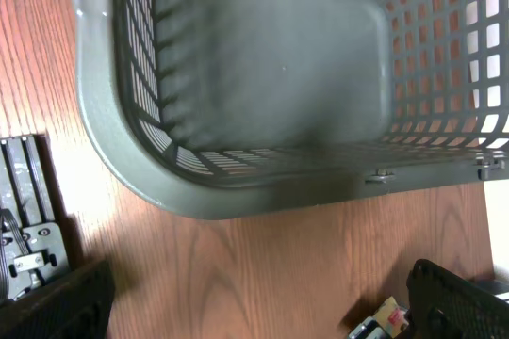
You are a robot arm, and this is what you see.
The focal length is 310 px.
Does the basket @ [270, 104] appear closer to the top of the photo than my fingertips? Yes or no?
Yes.

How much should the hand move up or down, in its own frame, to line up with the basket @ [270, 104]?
Down by 0.036 metres.

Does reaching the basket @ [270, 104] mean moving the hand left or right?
Right.

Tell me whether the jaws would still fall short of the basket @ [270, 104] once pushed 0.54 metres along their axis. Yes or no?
No.

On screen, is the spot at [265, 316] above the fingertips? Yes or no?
No.

